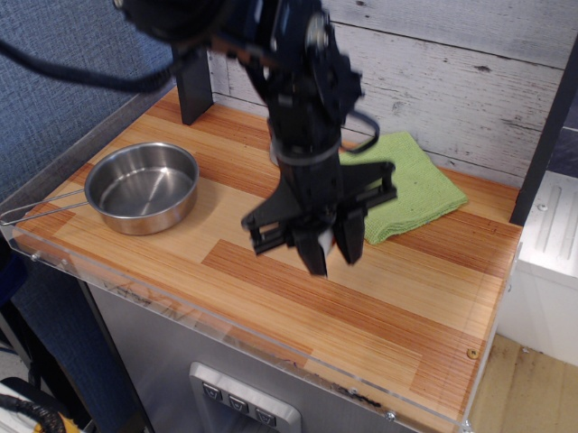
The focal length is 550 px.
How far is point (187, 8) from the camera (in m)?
0.181
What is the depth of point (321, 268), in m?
0.373
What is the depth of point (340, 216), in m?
0.357
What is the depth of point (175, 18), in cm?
18.6
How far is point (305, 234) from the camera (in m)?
0.343
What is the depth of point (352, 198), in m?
0.349
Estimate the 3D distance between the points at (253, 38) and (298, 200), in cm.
13.2
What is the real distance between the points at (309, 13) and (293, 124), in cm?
6.4
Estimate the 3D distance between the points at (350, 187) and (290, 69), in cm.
10.6
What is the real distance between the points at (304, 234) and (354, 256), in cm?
5.2
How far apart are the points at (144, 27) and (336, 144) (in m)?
0.131
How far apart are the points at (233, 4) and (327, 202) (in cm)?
16.8
